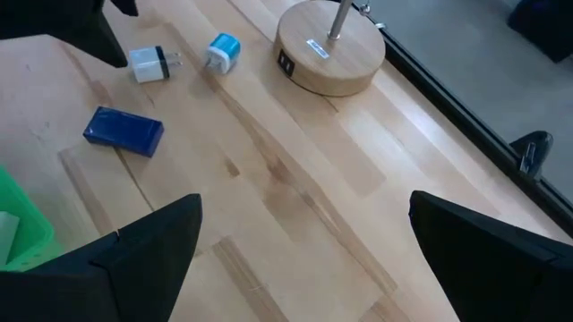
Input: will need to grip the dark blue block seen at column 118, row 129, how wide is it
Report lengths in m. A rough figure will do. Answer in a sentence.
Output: Side to side, the width of the dark blue block seen at column 118, row 129 is about 0.03 meters.
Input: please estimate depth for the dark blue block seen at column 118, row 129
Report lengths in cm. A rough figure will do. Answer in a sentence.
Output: The estimated depth of the dark blue block seen at column 118, row 129 from the camera is 27 centimeters.
